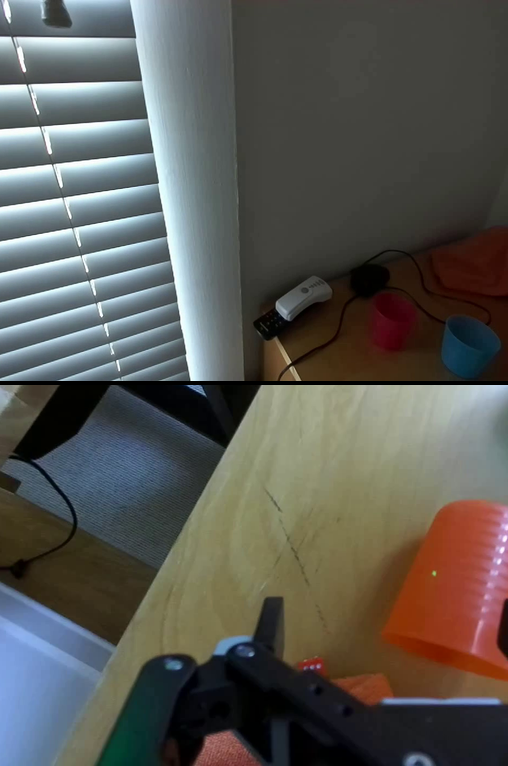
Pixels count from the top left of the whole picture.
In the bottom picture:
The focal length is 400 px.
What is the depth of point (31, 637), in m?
0.87
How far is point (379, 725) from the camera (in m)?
0.08
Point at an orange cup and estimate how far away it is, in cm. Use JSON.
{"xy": [461, 586], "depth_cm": 19.6}
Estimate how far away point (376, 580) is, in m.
0.26
